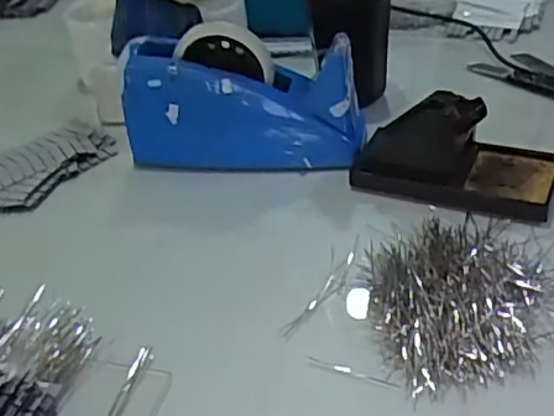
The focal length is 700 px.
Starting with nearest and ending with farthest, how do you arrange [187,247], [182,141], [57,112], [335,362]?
[335,362]
[187,247]
[182,141]
[57,112]

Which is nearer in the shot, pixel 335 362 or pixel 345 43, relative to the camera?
pixel 335 362

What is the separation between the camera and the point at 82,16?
28.65 inches

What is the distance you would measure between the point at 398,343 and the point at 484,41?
474mm

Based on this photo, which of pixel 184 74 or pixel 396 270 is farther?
pixel 184 74

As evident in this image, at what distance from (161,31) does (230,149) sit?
137mm

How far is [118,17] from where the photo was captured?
685 millimetres

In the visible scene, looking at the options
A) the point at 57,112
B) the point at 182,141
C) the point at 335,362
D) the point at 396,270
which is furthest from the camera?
the point at 57,112

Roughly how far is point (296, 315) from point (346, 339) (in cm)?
4.0

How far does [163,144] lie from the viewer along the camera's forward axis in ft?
2.062

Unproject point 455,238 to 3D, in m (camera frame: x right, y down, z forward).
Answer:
(0.136, 0.023, 0.536)

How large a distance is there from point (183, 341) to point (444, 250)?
202 millimetres

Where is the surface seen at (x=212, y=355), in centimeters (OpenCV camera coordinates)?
(-4.3, 9.7, 46.0)

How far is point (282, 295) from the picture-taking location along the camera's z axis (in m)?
0.498

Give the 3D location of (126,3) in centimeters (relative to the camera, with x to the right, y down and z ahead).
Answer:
(-14.3, -19.5, 66.8)

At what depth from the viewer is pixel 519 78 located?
712 millimetres

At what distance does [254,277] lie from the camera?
1.692 ft

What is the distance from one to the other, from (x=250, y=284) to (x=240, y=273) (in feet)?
0.046

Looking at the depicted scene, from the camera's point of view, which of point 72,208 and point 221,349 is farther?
point 72,208

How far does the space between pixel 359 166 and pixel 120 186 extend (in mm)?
216

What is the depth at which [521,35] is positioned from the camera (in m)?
0.823

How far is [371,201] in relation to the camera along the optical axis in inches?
23.25

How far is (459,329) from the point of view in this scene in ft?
1.484
